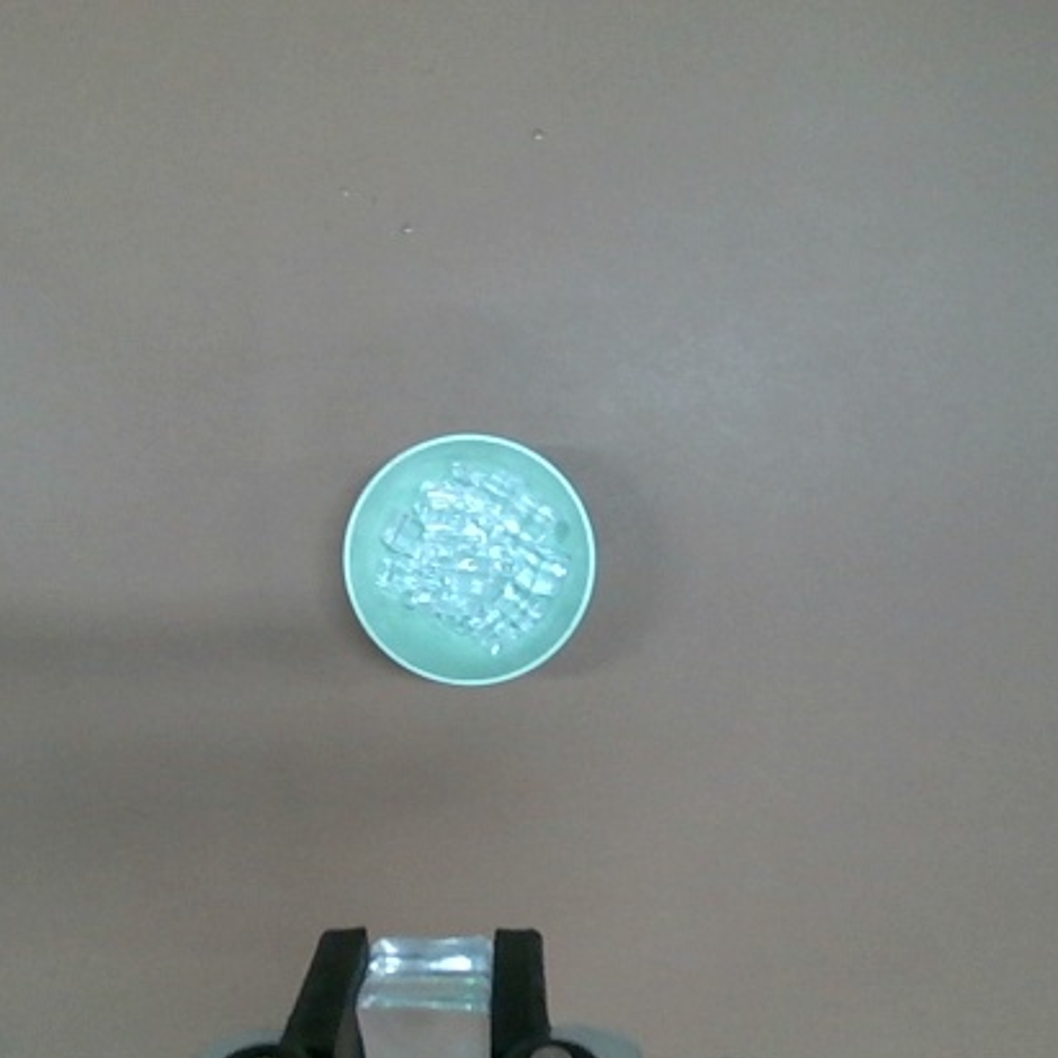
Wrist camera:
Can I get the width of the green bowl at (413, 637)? That'd be about 13.7 cm.
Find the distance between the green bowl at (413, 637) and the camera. It's 56.2 cm away.
